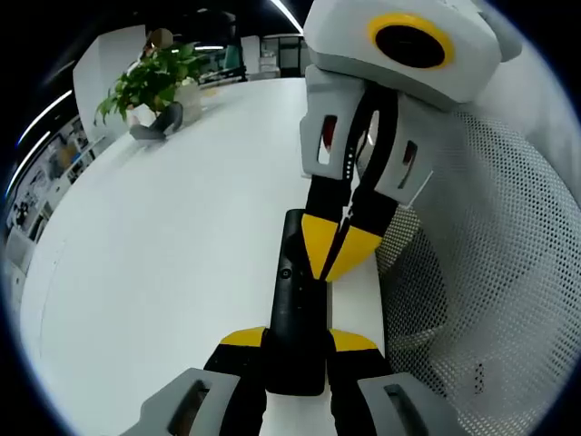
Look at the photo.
1. Can you tell how far the spot at pixel (173, 340) is from the camera? Roughly is fine.
Approximately 113mm
2. Determine the distance from the long black remote located at (292, 300) to the white table located at (154, 263). Roughly is fine.
Approximately 149mm
3. Estimate the camera's range to the white table located at (154, 263). Roughly is fine.
Approximately 155mm
4. closer one? the long black remote located at (292, 300) / the spot at pixel (230, 115)
The long black remote located at (292, 300)
